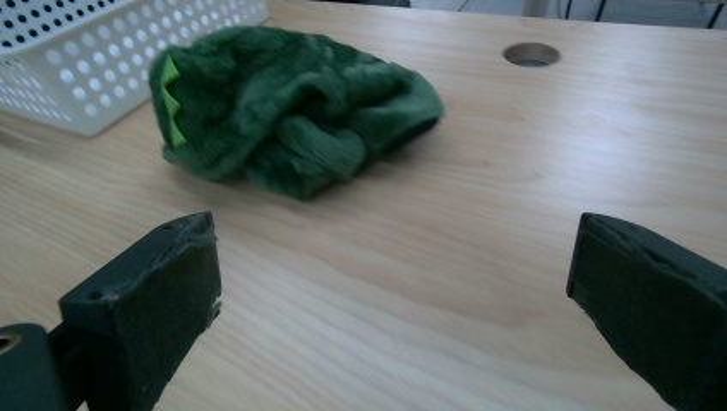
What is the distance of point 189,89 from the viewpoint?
0.724 feet

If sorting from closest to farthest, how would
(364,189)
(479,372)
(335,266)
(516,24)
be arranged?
(479,372) < (335,266) < (364,189) < (516,24)

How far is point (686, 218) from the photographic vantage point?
7.91 inches

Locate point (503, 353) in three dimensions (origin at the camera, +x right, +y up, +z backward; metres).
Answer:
(0.062, -0.066, -0.164)

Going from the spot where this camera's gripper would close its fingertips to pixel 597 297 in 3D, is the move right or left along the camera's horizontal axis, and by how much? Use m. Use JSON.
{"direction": "right", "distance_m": 0.043}

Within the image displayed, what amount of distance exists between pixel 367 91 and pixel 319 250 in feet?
0.33

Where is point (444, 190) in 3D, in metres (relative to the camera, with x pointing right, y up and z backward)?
(0.052, 0.009, -0.235)

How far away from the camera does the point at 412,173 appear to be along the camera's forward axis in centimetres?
24.9

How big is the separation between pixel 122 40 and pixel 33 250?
0.20 metres

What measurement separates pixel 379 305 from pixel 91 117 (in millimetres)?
309

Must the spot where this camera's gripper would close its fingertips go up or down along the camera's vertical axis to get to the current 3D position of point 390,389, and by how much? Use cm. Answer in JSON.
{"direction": "down", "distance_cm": 7.2}

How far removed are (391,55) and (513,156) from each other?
7.22 inches

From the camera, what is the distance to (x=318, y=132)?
0.23 metres

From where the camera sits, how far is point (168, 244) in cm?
7.1

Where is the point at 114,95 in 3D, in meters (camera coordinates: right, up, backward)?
(-0.225, 0.100, -0.335)

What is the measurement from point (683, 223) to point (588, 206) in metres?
0.05

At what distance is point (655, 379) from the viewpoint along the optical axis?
6.9 cm

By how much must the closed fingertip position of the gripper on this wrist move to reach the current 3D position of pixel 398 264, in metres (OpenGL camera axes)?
(0.010, -0.026, -0.089)

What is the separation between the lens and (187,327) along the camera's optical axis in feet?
0.24

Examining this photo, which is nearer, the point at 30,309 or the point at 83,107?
the point at 30,309

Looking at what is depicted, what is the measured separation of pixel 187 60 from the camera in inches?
8.47

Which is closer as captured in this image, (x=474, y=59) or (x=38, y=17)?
(x=474, y=59)

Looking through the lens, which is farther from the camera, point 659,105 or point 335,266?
point 659,105

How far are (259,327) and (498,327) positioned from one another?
115 mm

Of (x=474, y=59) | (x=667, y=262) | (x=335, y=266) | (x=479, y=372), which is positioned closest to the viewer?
(x=667, y=262)

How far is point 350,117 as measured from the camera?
0.23 meters

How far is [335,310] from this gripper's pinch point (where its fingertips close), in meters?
0.09
